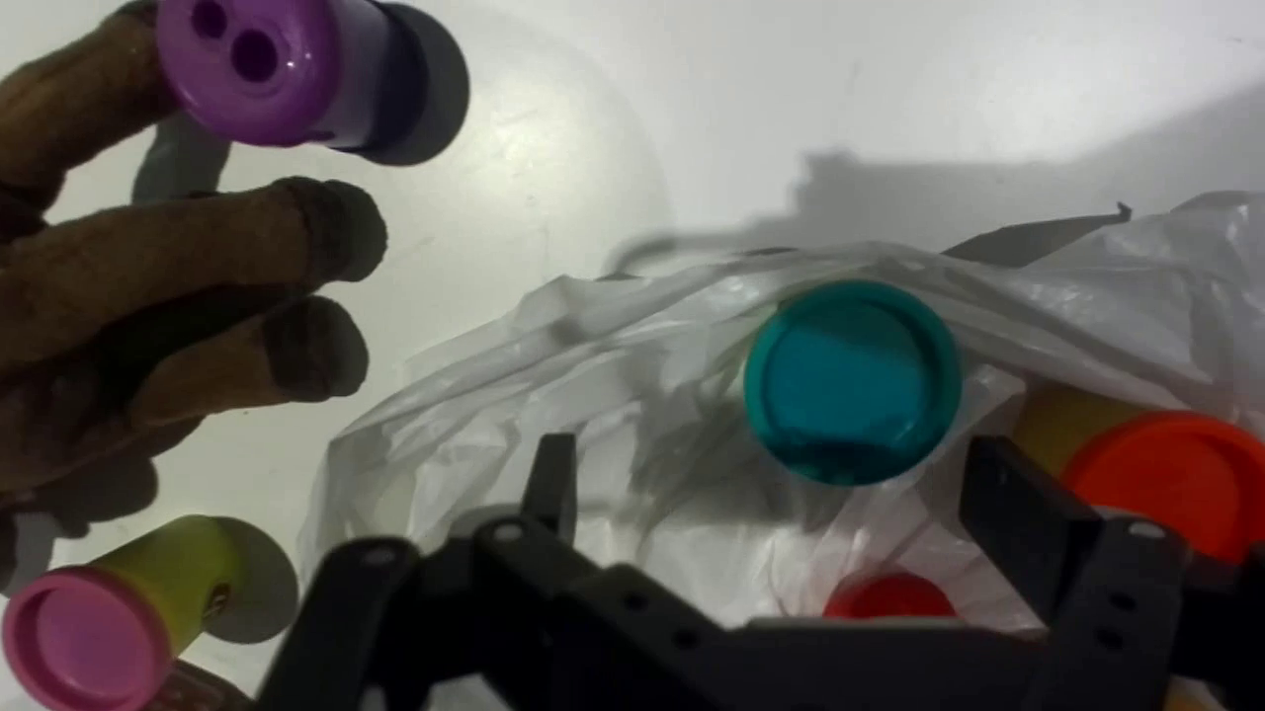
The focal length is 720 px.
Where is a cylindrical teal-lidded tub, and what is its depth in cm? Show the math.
Pixel: (852, 381)
Opposite edges: (743, 382), (962, 382)
Span in pixels = 962 − 743 = 219 px
Physical span ≈ 5.1 cm
Distance from the camera = focal length × physical span / span in pixels = 720 × 5.1 / 219 = 16.8 cm
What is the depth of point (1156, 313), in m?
0.176
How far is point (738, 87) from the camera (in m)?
0.213
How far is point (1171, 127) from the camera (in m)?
0.203
